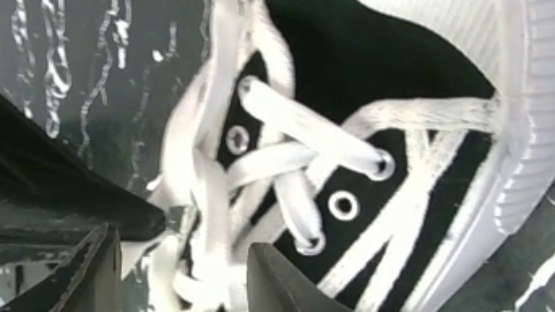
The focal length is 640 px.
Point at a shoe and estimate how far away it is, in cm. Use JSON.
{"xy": [385, 106], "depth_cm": 16.4}
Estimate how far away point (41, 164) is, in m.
0.202
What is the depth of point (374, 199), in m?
0.174
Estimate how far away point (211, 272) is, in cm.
18.4
